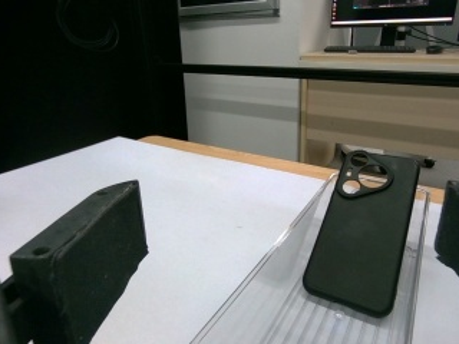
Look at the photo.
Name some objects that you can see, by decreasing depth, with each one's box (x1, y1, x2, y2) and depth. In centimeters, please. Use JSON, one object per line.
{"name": "black keyboard", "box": [324, 46, 416, 53], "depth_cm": 161.8}
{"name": "black computer mouse", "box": [426, 44, 443, 54], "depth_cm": 139.4}
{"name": "black phone case", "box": [303, 150, 420, 317], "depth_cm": 27.5}
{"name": "clear plastic tray", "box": [192, 175, 429, 344], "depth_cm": 25.2}

